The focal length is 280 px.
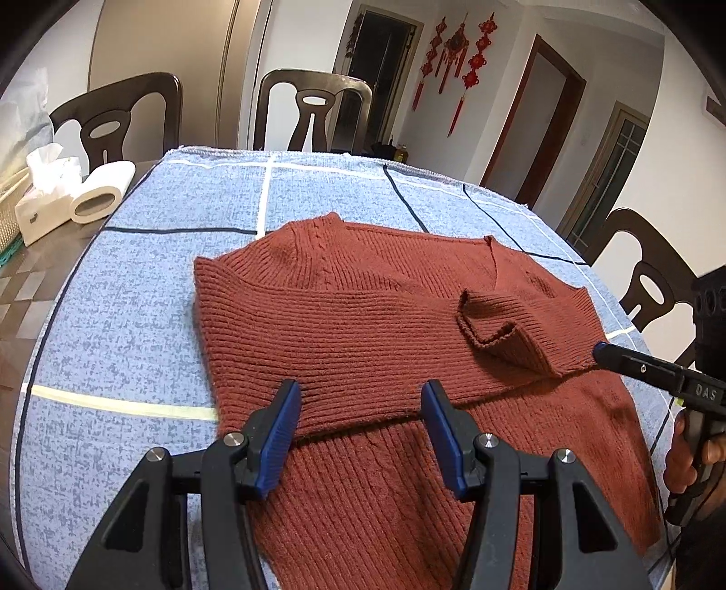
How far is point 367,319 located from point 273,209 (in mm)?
158

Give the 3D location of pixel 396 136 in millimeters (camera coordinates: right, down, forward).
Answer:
(466, -2183, 2967)

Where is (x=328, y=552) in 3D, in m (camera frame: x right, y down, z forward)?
(-0.012, 0.093, 0.078)

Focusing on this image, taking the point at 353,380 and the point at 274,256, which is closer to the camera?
the point at 353,380

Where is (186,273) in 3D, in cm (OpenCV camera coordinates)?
(-12.0, -2.7, 16.6)

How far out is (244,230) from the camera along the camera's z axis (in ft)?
0.704

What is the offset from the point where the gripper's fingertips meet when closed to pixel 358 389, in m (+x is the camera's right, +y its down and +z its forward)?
(0.000, 0.003, 0.002)

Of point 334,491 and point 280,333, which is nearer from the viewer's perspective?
point 334,491

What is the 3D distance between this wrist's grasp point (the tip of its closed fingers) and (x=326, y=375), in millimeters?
16

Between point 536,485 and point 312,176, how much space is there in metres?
0.361

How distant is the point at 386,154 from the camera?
2905 mm

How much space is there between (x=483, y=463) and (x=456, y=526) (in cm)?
5.7

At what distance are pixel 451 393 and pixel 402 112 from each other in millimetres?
3584

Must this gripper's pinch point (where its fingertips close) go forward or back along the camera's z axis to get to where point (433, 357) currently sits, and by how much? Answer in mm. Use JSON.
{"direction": "forward", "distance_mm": 27}

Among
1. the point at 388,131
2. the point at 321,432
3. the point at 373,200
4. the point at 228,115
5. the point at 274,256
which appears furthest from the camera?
the point at 388,131

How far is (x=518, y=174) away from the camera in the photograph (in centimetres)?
237.5

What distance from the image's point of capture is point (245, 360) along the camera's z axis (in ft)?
0.401

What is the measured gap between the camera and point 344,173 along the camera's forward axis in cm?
34.1

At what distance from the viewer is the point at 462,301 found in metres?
0.186

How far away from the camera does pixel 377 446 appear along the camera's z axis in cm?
11.6

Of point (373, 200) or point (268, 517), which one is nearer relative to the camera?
point (268, 517)

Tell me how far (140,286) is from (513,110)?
2.613 meters

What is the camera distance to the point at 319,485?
3.87 inches

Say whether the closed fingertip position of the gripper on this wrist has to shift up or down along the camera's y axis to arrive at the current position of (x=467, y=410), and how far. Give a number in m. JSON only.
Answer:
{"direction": "down", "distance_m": 0.019}

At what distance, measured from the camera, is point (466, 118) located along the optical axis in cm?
186.9

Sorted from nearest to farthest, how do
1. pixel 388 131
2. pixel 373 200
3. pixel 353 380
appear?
1. pixel 353 380
2. pixel 373 200
3. pixel 388 131

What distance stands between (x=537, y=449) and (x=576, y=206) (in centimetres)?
298.6
